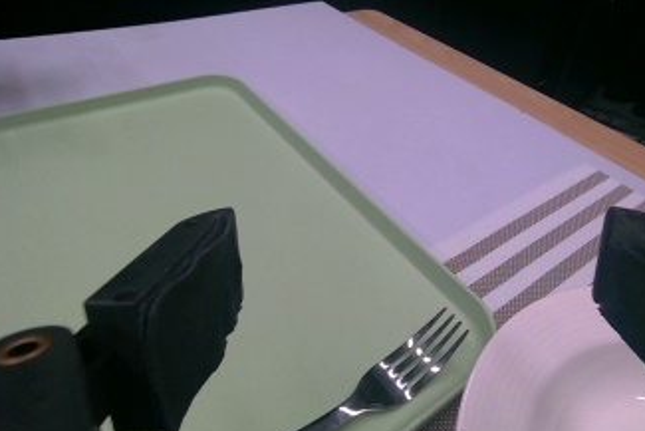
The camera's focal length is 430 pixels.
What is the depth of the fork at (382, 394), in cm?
21.0
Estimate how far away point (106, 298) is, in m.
0.059
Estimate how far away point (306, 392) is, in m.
0.208
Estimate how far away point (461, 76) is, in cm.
55.1
